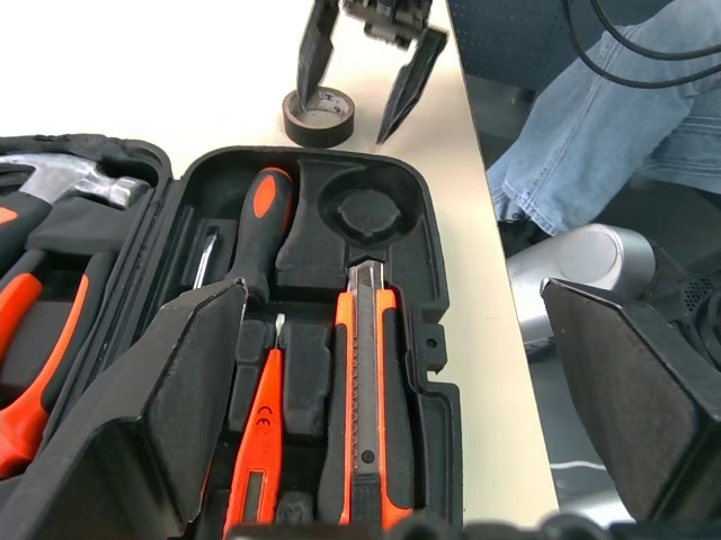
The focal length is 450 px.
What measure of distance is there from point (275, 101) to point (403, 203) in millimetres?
140

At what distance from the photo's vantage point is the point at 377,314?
21.0 cm

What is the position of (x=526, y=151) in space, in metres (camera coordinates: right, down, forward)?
(0.294, -0.213, 0.789)

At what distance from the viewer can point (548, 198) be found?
77.2 cm

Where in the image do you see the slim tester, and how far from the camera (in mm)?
[256,433], 178 mm

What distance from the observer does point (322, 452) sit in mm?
186

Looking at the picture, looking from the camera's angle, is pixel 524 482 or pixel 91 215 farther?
pixel 91 215

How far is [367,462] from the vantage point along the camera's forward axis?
0.172m

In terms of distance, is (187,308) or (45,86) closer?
(187,308)

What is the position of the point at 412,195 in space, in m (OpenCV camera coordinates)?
(0.030, -0.044, 0.259)

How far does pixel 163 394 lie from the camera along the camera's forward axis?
2.49 inches

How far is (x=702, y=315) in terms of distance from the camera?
0.330m

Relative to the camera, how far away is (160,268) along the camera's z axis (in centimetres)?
21.6

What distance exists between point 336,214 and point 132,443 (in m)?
0.202

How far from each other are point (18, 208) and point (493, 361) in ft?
0.854

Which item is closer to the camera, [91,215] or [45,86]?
[91,215]

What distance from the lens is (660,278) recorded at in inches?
15.23

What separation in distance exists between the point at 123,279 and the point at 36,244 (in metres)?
0.058
